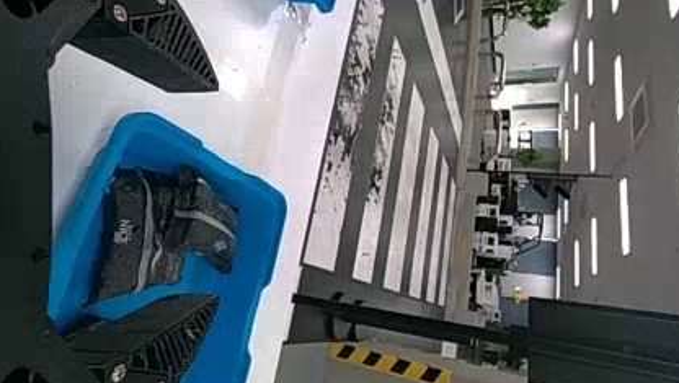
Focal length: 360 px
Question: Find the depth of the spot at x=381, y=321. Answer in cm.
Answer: 162.1

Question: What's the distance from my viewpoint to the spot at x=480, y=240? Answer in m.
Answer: 8.963

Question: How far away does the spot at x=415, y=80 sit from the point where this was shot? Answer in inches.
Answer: 157.8

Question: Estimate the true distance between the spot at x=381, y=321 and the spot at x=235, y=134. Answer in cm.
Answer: 135.4

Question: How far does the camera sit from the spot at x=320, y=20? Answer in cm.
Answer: 69.0

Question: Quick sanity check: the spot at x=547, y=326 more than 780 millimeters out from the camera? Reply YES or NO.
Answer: YES.

